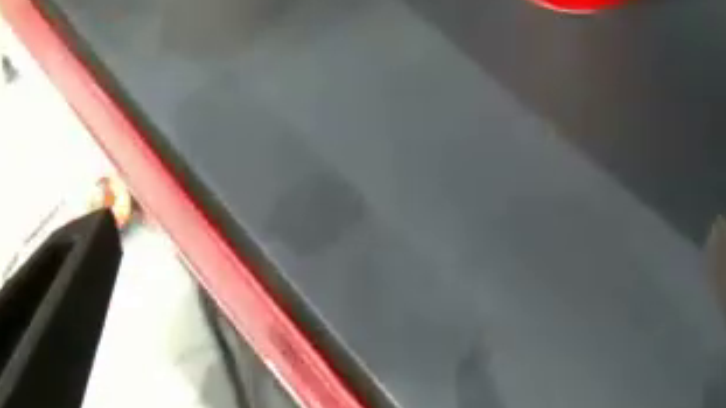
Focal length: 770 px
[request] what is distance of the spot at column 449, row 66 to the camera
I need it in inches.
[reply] I'd estimate 14.7 in.
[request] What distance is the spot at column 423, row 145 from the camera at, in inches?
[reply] Close to 14.0 in.
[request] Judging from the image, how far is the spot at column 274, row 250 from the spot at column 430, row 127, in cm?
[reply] approx 9.3 cm
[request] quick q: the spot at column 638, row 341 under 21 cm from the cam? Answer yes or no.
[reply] No
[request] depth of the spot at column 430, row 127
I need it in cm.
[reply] The camera is 36.1 cm from the spot at column 430, row 127.
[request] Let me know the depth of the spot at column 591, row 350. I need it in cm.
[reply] It's roughly 30.4 cm from the lens.
